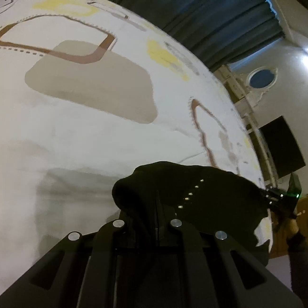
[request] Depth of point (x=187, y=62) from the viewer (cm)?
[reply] 67.7 centimetres
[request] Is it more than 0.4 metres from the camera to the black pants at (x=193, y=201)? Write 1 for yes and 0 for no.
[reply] 0
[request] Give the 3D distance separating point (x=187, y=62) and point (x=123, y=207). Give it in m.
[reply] 0.831 metres
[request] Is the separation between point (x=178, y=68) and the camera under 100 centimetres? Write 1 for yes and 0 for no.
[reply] 1
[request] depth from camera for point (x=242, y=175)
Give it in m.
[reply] 0.437 metres
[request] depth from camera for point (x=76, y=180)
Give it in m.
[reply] 0.104 metres
